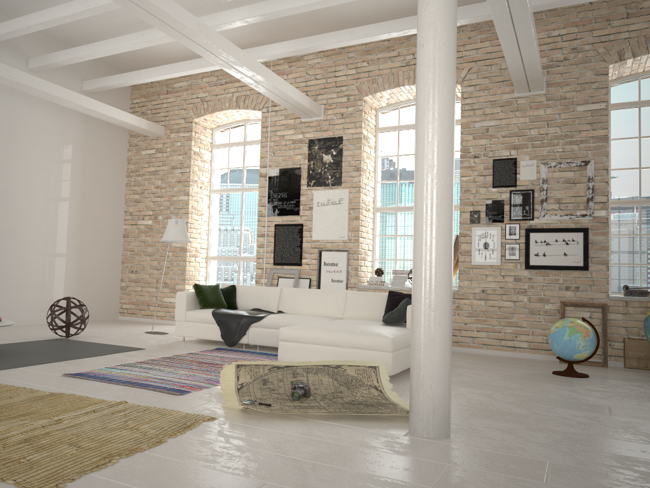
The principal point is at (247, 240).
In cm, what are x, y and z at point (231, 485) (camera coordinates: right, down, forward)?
(-7, 106, 245)

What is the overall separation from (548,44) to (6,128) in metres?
7.86

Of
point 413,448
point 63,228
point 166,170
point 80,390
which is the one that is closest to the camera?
point 413,448

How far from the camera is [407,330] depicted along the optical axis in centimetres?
570

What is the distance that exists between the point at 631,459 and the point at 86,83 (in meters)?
9.40

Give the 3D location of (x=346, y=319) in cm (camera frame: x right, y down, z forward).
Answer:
(116, 92, 664)

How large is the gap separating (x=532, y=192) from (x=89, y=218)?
283 inches

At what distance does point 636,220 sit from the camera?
7407mm

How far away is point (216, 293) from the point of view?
7.78 meters

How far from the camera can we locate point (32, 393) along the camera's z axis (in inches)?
161

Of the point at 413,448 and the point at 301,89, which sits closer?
the point at 413,448

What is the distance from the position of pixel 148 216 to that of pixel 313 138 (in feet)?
11.6

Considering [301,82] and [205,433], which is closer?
[205,433]

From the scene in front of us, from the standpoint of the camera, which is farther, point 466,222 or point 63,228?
point 63,228

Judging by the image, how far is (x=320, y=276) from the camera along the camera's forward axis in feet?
29.0

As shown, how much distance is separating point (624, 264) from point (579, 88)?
7.76ft

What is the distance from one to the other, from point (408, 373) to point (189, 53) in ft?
22.4

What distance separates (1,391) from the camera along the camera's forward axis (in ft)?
13.5

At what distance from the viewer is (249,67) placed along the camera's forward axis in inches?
277

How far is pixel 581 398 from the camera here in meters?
4.71

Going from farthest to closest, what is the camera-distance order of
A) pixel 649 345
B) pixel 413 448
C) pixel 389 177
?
pixel 389 177, pixel 649 345, pixel 413 448

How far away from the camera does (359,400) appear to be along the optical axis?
428cm

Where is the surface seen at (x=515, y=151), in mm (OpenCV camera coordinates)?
(3597, -1197, 7573)
